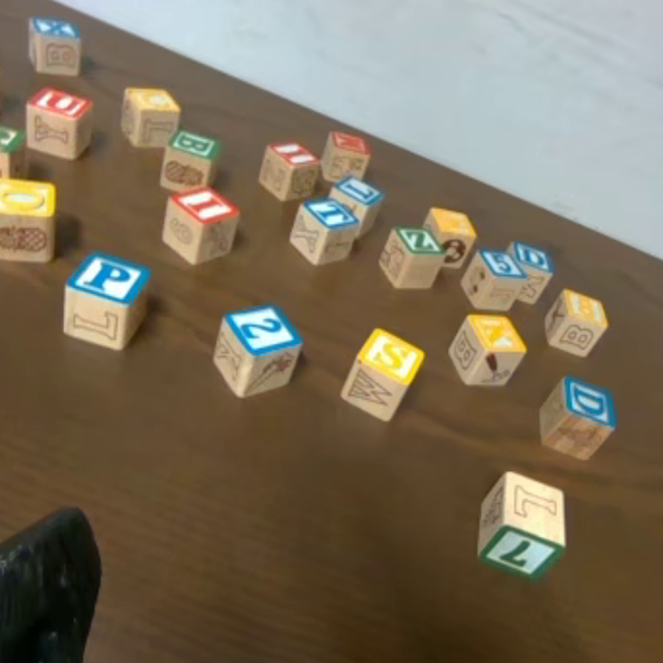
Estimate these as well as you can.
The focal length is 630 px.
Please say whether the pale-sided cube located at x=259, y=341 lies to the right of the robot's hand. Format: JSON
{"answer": false}

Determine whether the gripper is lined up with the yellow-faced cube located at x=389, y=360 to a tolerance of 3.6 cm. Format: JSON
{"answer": false}

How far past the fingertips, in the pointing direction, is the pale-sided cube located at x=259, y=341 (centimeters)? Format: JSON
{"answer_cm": 19.4}

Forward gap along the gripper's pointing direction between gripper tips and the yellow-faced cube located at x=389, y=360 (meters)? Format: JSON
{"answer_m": 0.211}

